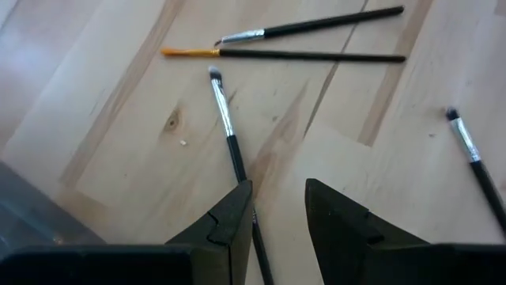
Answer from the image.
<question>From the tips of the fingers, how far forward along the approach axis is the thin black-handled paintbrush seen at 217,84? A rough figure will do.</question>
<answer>Around 8 cm forward.</answer>
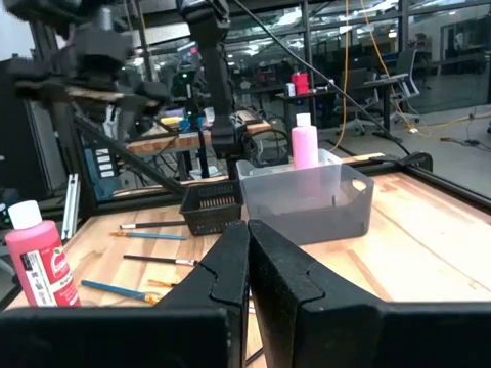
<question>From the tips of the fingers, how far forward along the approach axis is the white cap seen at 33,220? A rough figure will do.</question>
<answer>Around 19 cm forward.</answer>
